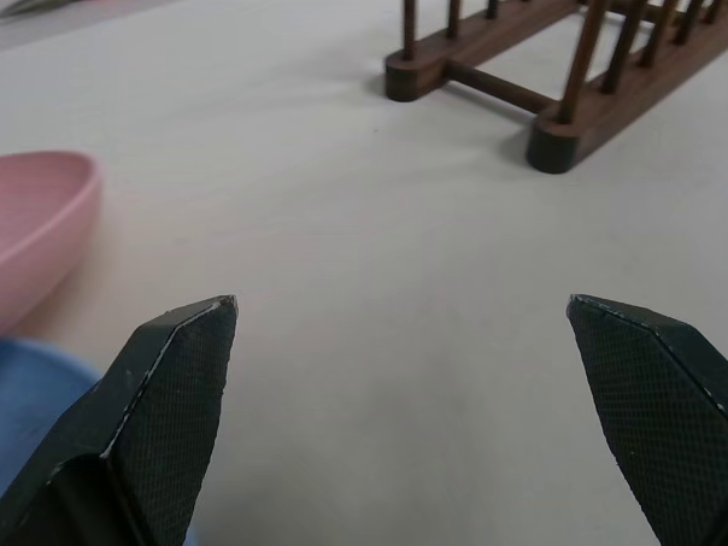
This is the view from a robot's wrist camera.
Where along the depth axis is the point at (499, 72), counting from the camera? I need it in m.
0.279 m
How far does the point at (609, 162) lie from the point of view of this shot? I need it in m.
0.216 m
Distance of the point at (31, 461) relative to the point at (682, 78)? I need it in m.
0.317 m
